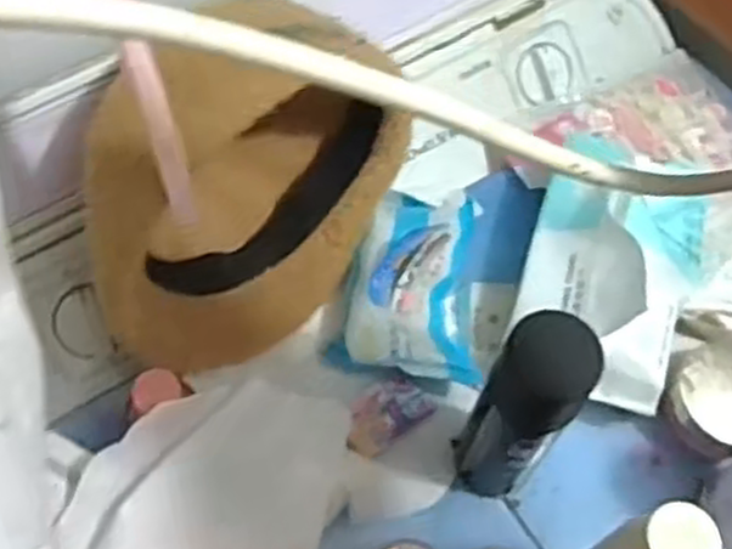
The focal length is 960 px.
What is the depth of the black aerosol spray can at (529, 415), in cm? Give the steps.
Endpoints: (572, 314), (481, 497)
True size ≈ 12.1 cm
Size in the image = sqrt((572 - 481)^2 + (497 - 314)^2) = 204 px
Depth = focal length * true size / size in the image = 960 * 12.1 / 204 = 56.9 cm
